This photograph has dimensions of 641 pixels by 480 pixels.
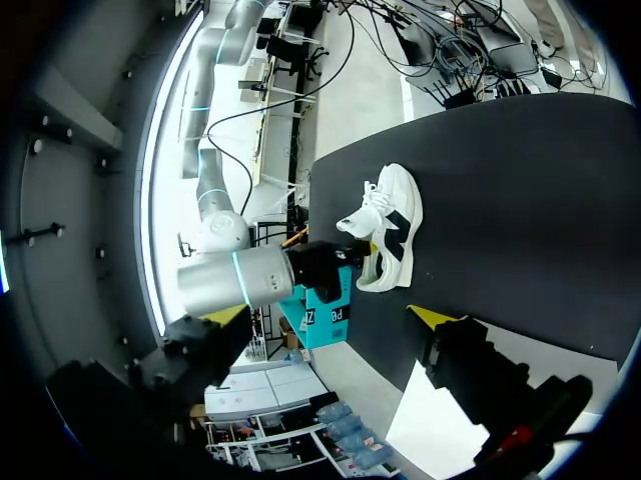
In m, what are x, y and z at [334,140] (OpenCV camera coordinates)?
(0.102, -1.116, 2.313)

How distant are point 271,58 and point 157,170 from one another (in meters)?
2.545

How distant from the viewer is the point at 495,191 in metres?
0.265

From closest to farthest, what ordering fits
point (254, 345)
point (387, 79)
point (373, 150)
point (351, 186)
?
1. point (373, 150)
2. point (351, 186)
3. point (387, 79)
4. point (254, 345)

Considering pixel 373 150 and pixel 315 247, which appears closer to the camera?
pixel 315 247

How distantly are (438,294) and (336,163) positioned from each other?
1.882 ft

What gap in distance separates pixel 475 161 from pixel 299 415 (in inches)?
125.51

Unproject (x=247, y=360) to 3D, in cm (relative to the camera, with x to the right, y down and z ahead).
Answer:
(-132.8, 215.2, 297.9)

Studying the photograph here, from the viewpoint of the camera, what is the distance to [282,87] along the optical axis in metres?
2.974

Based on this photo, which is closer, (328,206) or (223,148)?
(328,206)

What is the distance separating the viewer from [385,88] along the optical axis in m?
1.466

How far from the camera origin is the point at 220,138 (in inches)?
111.47

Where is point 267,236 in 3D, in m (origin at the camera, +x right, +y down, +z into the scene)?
(-0.944, 0.022, 3.387)

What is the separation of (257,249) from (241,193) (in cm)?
314.6

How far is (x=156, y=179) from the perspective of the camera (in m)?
2.450

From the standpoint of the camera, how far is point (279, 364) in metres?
3.029

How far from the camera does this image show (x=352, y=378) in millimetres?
2035

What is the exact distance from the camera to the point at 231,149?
2.944 metres

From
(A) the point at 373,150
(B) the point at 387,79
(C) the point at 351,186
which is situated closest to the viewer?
(A) the point at 373,150

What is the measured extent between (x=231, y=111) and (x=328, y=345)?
389.6 centimetres

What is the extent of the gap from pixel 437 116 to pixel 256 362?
3.875 metres

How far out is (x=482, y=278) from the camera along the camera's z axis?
29.3 cm
